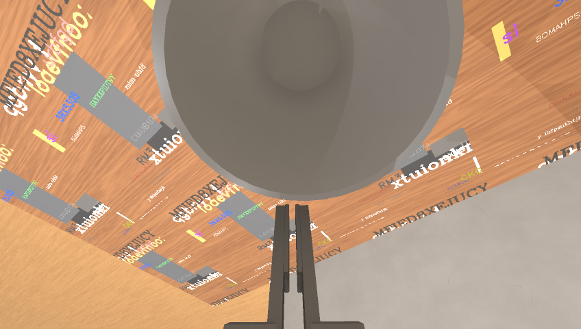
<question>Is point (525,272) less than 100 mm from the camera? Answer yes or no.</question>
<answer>no</answer>
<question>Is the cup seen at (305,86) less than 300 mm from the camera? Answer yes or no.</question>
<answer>yes</answer>
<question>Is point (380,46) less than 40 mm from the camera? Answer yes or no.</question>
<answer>no</answer>
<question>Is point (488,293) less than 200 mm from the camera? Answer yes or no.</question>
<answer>no</answer>
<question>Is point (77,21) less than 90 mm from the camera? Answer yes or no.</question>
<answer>no</answer>
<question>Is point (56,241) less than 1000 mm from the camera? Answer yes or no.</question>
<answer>no</answer>
